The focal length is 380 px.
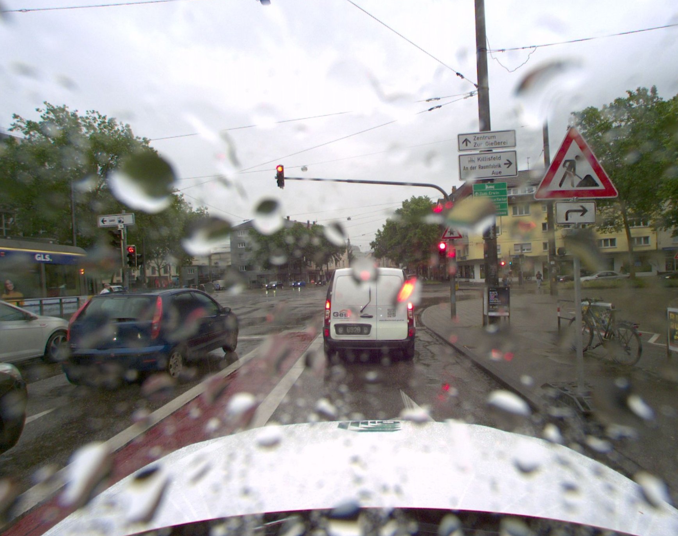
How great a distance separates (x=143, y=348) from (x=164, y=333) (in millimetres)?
333

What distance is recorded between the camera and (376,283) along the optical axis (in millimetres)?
6970

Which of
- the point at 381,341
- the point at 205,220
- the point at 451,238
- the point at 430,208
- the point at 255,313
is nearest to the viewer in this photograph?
the point at 381,341

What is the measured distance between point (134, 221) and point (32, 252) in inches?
135

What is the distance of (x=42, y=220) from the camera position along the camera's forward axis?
3606 centimetres

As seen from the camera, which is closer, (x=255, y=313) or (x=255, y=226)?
(x=255, y=313)

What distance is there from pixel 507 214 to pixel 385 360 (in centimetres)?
678

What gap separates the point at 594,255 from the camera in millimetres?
50278

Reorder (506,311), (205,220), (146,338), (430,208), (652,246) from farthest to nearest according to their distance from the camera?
(205,220) > (652,246) > (430,208) > (506,311) > (146,338)

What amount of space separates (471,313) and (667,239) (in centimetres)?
5026

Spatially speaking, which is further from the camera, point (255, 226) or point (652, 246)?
point (255, 226)

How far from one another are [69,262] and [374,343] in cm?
1459

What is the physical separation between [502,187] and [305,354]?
7707mm

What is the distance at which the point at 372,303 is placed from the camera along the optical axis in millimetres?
6925

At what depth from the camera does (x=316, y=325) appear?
23.2ft

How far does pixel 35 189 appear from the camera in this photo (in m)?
38.1

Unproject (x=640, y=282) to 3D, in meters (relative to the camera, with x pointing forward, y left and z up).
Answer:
(29.87, -25.11, -1.19)

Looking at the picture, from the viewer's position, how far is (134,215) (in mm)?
15541

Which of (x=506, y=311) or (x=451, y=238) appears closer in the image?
(x=506, y=311)

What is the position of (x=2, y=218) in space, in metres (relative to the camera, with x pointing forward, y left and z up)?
(40.89, 33.70, 4.91)

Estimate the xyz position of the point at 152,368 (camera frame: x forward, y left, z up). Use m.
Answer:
(5.71, 2.69, -1.45)

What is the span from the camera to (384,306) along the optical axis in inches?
271

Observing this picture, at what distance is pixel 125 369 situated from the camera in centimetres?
563
